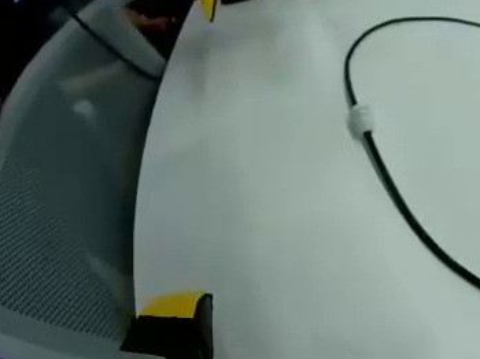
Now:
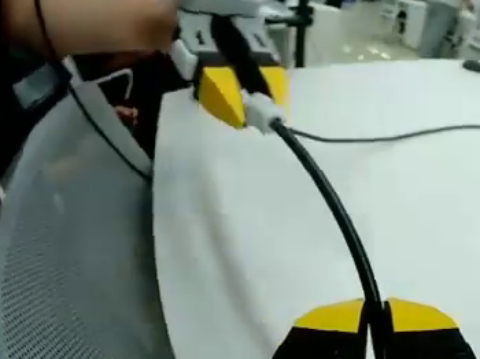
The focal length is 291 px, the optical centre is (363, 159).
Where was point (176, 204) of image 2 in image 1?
[175, 108]
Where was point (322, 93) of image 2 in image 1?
[358, 1]
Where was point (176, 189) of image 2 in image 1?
[179, 93]
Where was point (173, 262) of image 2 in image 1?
[157, 165]
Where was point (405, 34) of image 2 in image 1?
out of view
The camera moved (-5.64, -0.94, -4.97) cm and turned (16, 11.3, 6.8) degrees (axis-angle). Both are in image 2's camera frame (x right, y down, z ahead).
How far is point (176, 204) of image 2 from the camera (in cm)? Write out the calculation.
Same point in image 1: (175, 108)
Lens distortion: too large to triangulate
Depth ≈ 29.6 cm
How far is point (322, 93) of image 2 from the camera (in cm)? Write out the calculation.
Same point in image 1: (358, 1)
Lens distortion: too large to triangulate
Depth ≈ 59.8 cm
